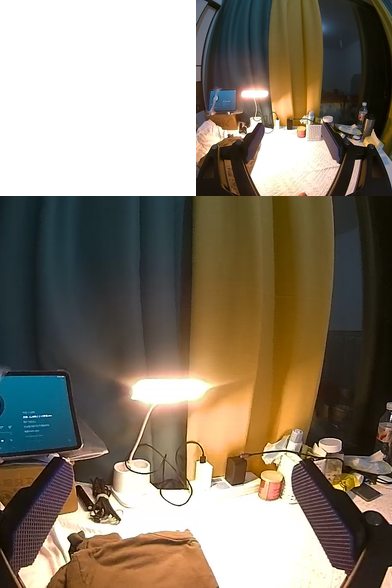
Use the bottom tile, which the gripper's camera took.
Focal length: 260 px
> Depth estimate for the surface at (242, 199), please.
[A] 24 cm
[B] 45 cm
[B]
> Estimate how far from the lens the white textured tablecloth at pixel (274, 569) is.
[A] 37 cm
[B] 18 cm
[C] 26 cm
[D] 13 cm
[A]
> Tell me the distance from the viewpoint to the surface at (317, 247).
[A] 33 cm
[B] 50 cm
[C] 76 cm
[B]
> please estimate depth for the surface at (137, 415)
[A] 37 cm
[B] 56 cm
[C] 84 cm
[B]
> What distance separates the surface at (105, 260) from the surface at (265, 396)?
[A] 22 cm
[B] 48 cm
[B]
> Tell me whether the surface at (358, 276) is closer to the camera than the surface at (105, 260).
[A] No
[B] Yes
[A]
